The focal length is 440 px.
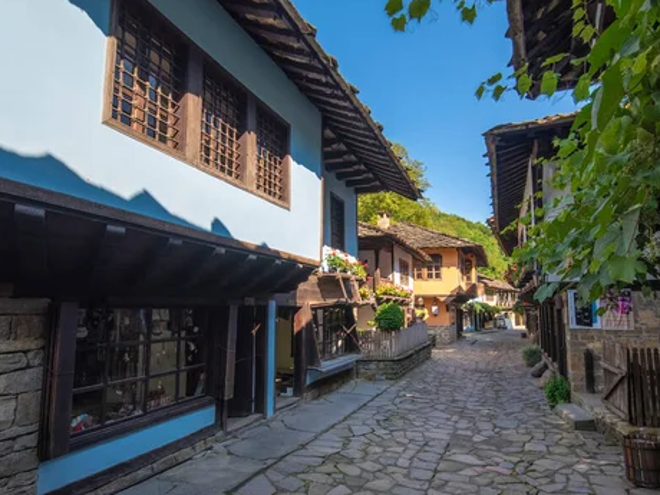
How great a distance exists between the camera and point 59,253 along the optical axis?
3.96 metres

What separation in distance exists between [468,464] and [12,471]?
4951 millimetres

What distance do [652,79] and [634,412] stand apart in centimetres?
635

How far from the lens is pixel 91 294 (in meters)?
4.62

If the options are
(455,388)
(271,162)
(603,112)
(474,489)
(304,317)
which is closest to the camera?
(603,112)

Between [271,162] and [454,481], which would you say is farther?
[271,162]

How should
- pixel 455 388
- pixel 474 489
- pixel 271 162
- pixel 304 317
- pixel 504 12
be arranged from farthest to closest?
1. pixel 455 388
2. pixel 304 317
3. pixel 271 162
4. pixel 474 489
5. pixel 504 12

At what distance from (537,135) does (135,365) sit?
26.6 feet

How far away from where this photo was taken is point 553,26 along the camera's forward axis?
3.43 meters

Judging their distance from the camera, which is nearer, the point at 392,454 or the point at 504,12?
the point at 504,12

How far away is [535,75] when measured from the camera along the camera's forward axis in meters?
3.86

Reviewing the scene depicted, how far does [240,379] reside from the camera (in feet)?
25.0

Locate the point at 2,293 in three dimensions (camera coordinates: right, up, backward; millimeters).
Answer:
(-2718, -389, -3860)

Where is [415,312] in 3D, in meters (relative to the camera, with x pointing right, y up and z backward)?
(4.70, -3.54, -23.46)

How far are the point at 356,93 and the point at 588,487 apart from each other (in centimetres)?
655

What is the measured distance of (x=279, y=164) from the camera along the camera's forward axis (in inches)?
304

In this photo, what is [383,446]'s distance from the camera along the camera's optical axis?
21.1 feet

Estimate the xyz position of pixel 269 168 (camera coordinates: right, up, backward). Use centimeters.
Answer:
(-100, 131, -743)

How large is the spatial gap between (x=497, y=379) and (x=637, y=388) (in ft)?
22.5

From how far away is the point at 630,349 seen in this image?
600 cm

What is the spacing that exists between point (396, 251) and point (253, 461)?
1490cm

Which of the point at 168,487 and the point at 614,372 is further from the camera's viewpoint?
the point at 614,372

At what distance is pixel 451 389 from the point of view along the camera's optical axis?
36.3ft
